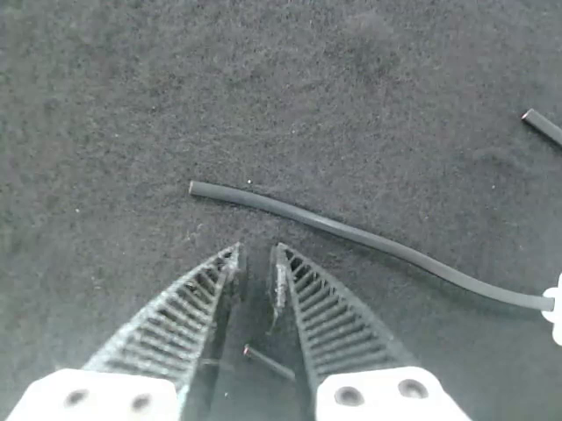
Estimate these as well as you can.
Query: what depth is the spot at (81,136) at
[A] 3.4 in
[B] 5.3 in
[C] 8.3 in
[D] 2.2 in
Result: [B]
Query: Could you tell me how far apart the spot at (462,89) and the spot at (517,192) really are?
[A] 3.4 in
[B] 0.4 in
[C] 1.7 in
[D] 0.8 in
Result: [C]
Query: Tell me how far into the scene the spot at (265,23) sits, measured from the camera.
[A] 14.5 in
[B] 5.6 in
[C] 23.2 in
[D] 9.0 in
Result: [B]
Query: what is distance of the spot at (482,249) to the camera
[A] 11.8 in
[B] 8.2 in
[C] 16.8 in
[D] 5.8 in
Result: [D]
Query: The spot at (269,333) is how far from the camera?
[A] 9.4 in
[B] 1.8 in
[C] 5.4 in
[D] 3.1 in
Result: [C]
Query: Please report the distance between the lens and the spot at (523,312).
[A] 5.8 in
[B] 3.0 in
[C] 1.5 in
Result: [A]
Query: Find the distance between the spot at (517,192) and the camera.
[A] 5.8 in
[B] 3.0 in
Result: [A]
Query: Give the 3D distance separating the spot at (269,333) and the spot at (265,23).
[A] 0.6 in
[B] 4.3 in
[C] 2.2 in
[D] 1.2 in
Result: [B]
